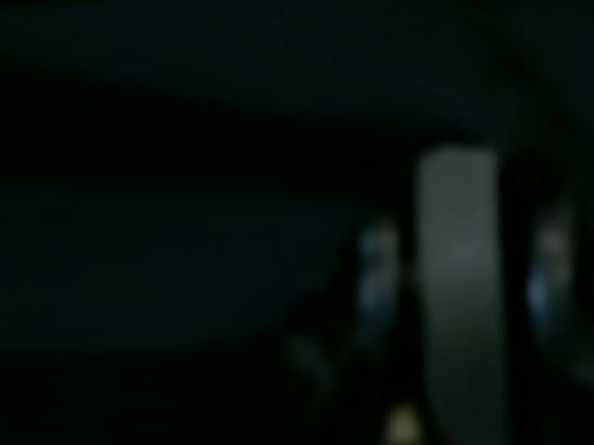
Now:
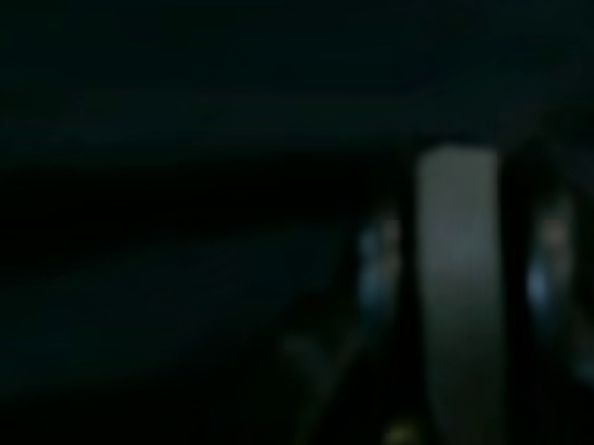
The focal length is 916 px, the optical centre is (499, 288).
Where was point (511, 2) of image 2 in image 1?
out of view
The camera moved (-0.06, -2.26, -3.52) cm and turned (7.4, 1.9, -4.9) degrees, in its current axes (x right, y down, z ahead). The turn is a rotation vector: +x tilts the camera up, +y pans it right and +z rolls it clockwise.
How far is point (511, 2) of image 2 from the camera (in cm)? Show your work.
Match in image 1: out of view, so can't triangulate
Depth by eye: about 16.3 cm
